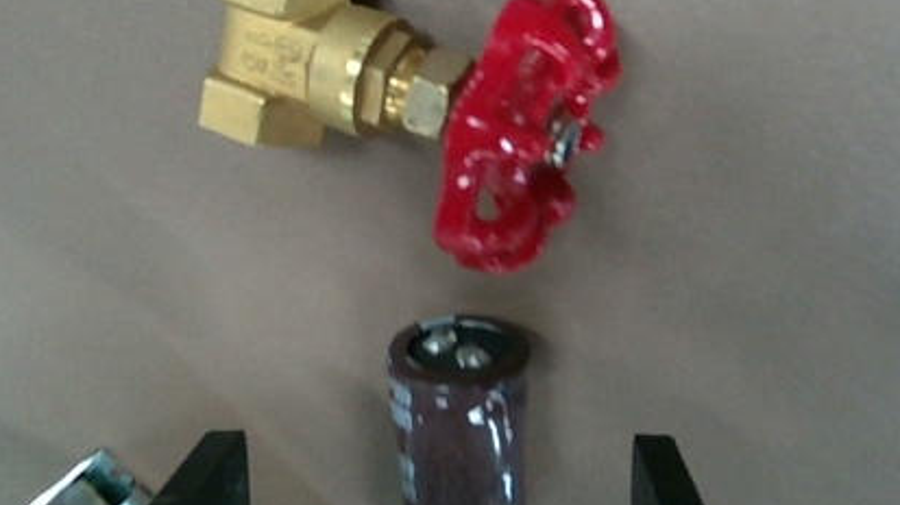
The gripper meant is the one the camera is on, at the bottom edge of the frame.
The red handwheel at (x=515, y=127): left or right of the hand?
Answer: Right
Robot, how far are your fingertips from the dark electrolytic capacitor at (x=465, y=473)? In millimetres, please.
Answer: 7 millimetres
